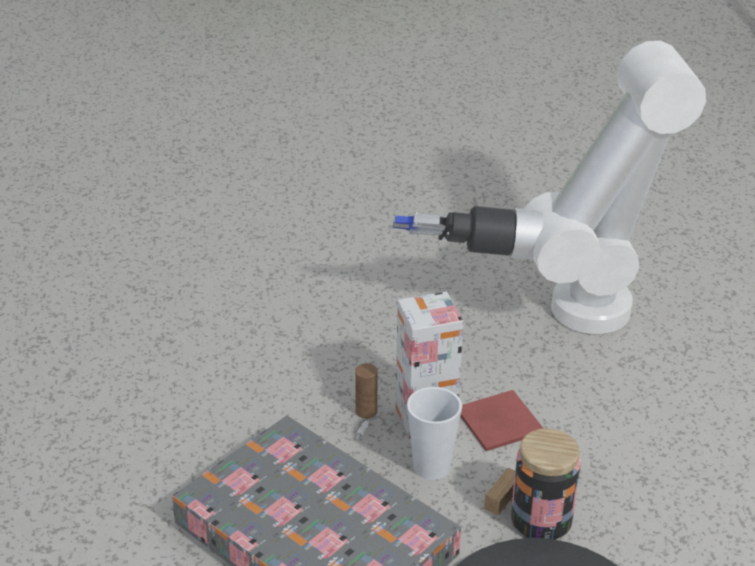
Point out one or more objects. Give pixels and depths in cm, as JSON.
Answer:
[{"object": "tile", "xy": [499, 420], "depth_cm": 180.4}]

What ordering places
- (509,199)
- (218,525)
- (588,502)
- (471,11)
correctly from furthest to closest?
(471,11) → (509,199) → (588,502) → (218,525)

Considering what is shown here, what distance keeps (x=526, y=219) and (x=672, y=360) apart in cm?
32.0

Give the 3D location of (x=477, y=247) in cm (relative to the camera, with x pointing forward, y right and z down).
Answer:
(184.5, 14.4, -5.1)

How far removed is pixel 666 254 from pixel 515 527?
0.70 meters

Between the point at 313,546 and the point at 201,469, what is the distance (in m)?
0.25

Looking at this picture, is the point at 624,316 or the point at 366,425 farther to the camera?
the point at 624,316

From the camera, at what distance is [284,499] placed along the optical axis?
1.62 meters

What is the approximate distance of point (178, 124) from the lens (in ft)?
8.19

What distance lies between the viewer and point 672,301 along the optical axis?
2044 mm

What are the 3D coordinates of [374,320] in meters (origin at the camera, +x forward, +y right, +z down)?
(1.998, -0.005, 0.059)

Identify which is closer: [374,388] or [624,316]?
[374,388]

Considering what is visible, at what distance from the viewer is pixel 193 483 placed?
1.64 meters

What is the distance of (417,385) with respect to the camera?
1.73 m

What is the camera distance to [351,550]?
1550 mm

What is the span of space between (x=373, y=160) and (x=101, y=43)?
0.77 m

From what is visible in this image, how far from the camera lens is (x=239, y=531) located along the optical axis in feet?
5.16

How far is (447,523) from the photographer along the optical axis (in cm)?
158.6
